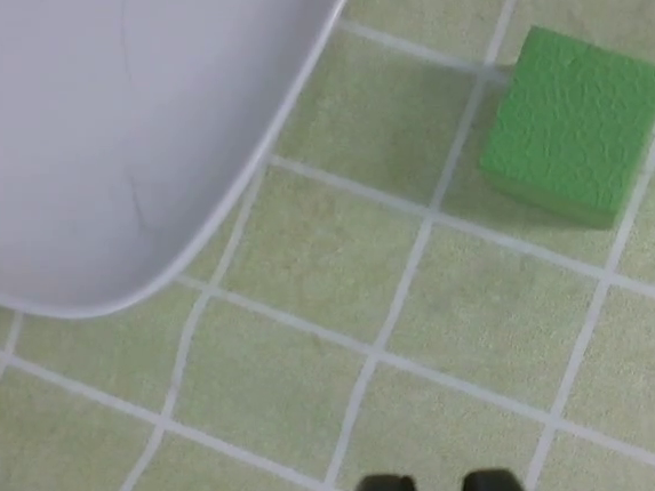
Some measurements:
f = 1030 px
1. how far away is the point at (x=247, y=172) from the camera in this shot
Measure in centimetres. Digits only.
26.3
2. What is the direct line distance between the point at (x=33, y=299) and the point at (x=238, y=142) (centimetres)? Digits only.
6.6
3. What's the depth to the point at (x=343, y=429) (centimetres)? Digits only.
27.0
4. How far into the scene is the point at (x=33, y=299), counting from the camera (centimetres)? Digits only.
27.0
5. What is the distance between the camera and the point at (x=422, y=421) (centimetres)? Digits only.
26.7
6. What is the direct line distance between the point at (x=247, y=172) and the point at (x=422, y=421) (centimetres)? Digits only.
7.8
